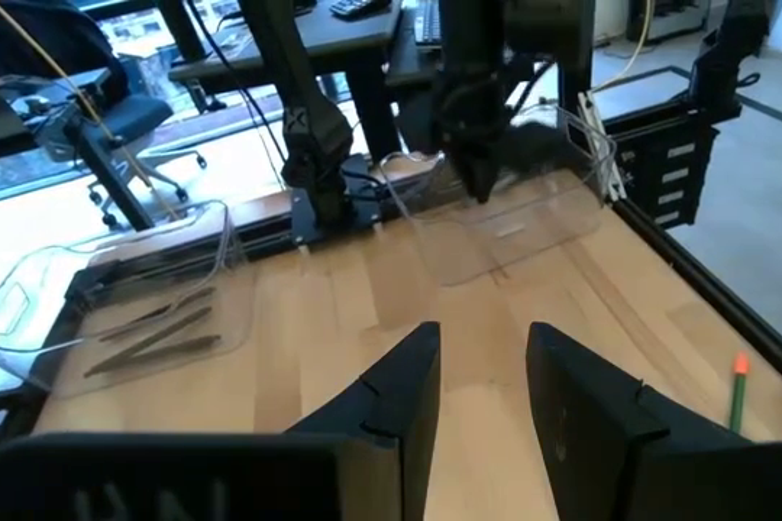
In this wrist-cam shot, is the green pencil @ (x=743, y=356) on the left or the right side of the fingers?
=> right
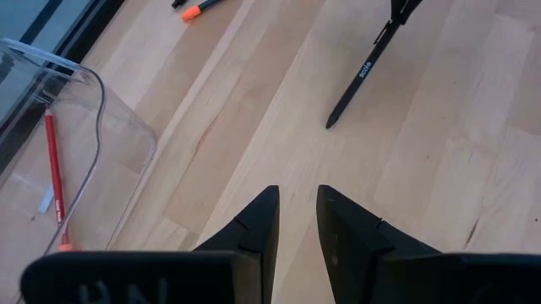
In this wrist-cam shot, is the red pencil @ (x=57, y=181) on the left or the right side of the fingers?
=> left
